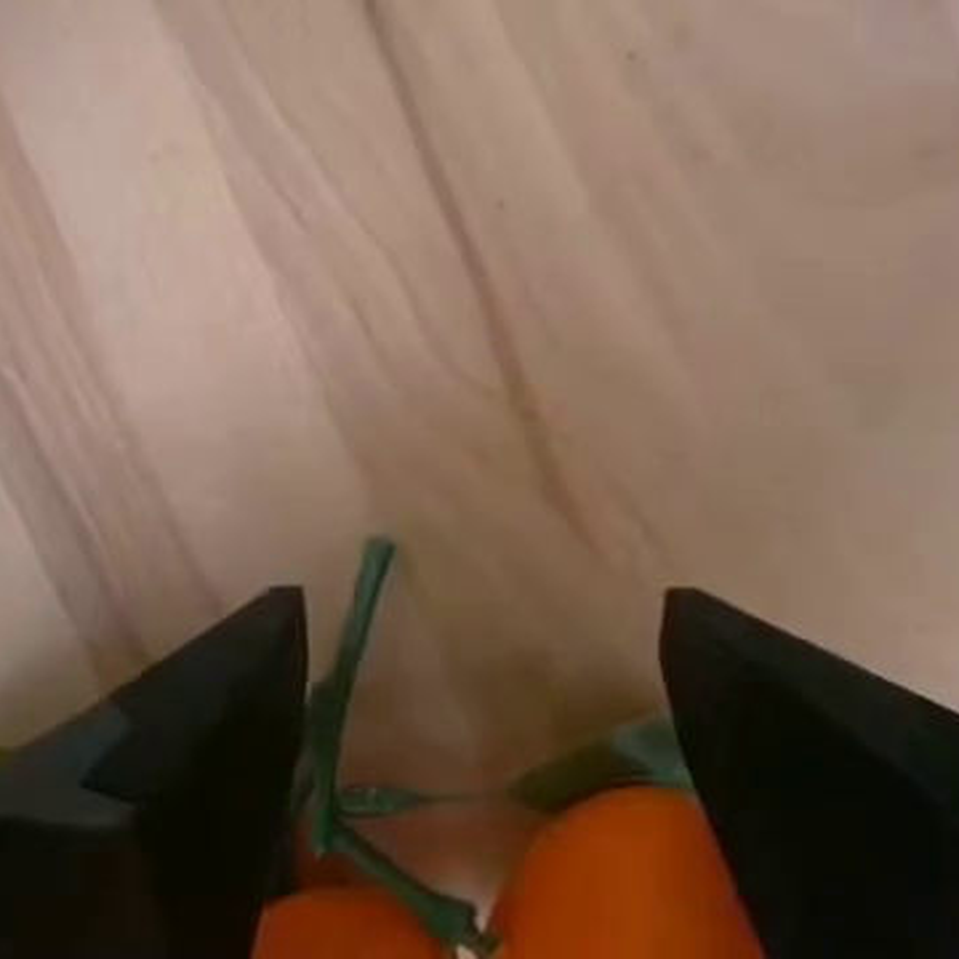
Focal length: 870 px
> What sign is the leaf at (x=630, y=757)'s horizontal offset from centre if rightward counts as positive, negative or positive?
positive
> Where would the leaf at (x=630, y=757) land, bottom or top, once the image is given a quarter-turn counterclockwise?
top
